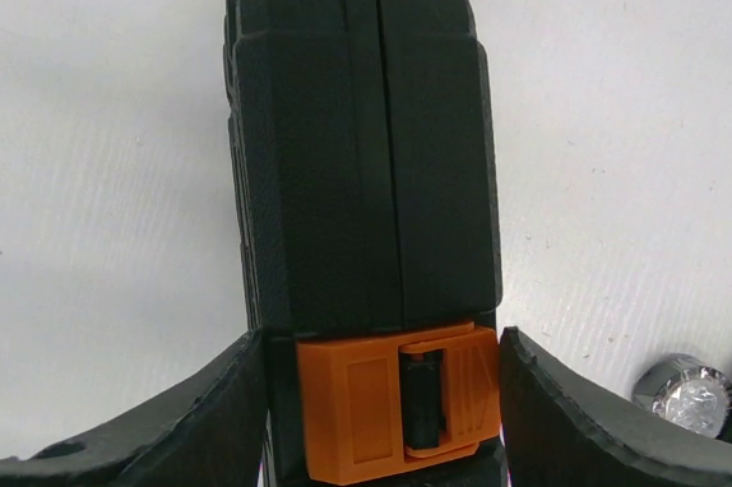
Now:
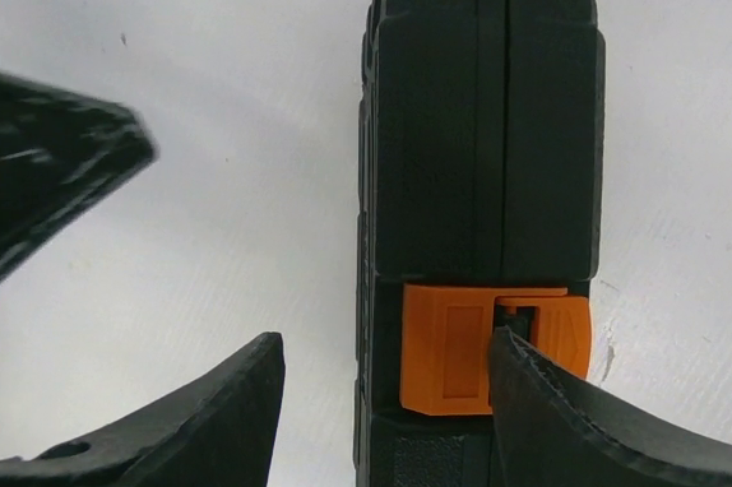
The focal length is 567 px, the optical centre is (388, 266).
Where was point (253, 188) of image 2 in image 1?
[44, 277]
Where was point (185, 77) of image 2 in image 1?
out of view
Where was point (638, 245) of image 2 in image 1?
hidden
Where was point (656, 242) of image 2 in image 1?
hidden
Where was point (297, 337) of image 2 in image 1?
hidden
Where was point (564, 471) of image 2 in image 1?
on the gripper
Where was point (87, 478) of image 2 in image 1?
on the gripper
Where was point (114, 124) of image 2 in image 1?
moved
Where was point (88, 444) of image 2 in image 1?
on the gripper
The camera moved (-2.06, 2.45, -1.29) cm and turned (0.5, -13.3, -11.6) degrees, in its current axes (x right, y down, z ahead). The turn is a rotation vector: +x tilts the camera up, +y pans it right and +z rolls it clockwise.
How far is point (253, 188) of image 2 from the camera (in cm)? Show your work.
In image 1: (44, 277)
Lens distortion: small
Corrected for the turn = (44, 277) rotated by (-0.5, 13.3, 11.6) degrees = (207, 231)
Parallax in x = 207 - 253 = -46 px
Pixels from centre = 207 - 388 = -181 px
Depth = (focal length · move right - pixels from centre · move ahead) / parallax = (567 · (-2.06) - (-181) · (-1.29)) / (-46) = (-1168.02 - 233.49) / (-46) = -1401.51 / (-46) = 30.5 cm
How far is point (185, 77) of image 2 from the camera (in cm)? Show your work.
In image 1: out of view, so can't triangulate
Depth by eye ≈ 30.3 cm
